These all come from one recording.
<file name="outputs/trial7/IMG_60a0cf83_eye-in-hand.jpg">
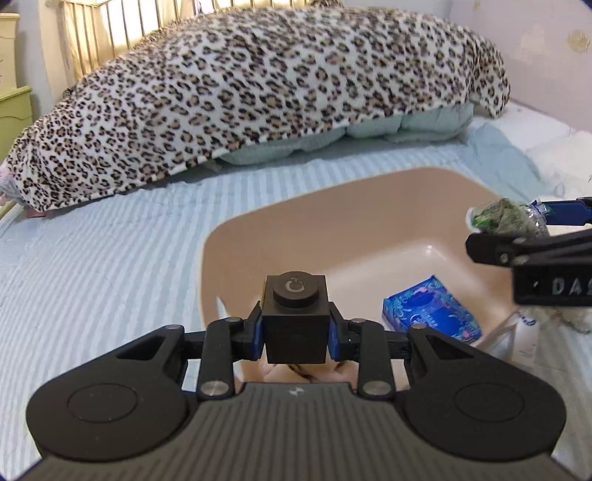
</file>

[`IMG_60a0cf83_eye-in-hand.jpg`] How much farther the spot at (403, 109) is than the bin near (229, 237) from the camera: 11 inches.
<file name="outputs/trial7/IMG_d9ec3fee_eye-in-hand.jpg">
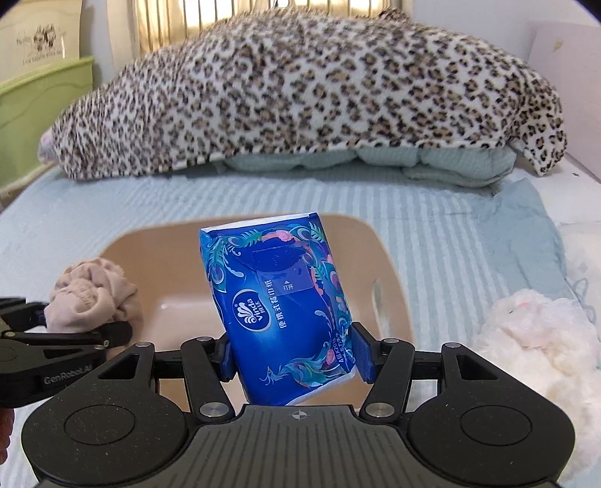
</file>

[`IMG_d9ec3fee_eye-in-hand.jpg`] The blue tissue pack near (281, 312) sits 5 inches from the camera.
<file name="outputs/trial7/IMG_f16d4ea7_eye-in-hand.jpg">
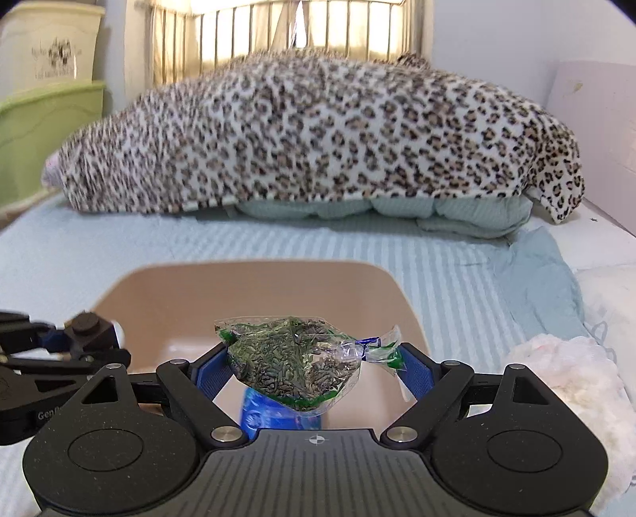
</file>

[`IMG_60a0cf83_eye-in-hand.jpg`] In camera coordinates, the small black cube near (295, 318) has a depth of 5 inches.
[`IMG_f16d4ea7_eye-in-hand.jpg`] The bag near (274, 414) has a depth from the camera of 9 inches.
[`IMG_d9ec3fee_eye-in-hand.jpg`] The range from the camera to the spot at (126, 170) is 25 inches.
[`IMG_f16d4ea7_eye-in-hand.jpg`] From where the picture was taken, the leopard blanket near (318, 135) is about 20 inches away.
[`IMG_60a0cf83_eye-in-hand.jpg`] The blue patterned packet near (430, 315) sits 9 inches from the camera.
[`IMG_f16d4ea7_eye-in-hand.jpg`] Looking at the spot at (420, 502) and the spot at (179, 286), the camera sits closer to the spot at (420, 502).
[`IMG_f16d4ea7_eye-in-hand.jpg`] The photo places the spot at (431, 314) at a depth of 16 inches.
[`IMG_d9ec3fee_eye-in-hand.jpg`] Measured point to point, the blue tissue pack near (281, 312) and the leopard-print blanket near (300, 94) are 19 inches apart.
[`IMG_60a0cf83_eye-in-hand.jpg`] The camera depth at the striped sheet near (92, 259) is 15 inches.
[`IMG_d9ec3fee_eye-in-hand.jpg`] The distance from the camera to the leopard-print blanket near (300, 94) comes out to 18 inches.
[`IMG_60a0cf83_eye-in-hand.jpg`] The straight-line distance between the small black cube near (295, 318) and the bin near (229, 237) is 6 inches.
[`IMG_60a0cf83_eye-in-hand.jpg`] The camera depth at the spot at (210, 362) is 3 inches.
